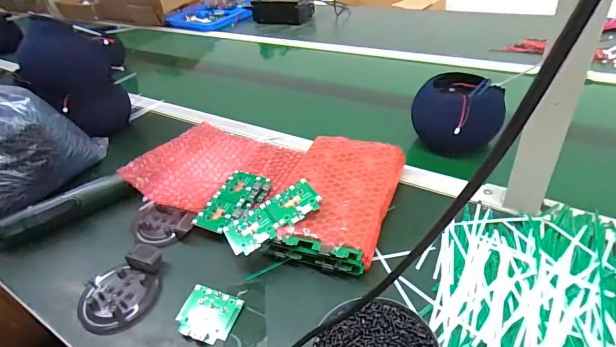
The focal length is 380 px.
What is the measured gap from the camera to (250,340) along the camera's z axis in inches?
15.02

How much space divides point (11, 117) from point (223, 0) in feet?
3.466

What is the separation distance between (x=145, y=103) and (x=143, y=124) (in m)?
0.083

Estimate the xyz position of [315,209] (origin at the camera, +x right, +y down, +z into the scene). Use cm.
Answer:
(0.9, 4.2, 44.8)

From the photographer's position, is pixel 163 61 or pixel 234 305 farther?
pixel 163 61

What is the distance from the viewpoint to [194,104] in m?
1.507

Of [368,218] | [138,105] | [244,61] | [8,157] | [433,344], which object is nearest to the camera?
[433,344]

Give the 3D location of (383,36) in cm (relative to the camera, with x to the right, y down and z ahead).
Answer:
(26.2, -47.5, 132.1)

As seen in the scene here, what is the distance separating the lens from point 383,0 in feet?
8.782

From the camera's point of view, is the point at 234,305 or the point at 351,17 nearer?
the point at 234,305

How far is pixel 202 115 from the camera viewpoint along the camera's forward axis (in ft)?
2.696

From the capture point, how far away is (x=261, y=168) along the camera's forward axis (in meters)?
0.608

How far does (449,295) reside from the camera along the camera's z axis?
1.287ft

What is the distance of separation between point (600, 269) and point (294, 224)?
0.322 metres

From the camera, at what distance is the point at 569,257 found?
40.7cm

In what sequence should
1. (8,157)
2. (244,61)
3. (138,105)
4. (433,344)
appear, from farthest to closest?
(244,61) > (138,105) > (8,157) > (433,344)

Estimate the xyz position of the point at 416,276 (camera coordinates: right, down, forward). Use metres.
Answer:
(0.118, 0.112, 0.415)

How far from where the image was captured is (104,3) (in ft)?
4.862

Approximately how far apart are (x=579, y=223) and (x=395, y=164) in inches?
8.85

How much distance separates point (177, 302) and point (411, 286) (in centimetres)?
25.6

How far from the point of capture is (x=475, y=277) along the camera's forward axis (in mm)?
403

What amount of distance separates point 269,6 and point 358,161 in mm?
898

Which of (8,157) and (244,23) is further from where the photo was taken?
(244,23)
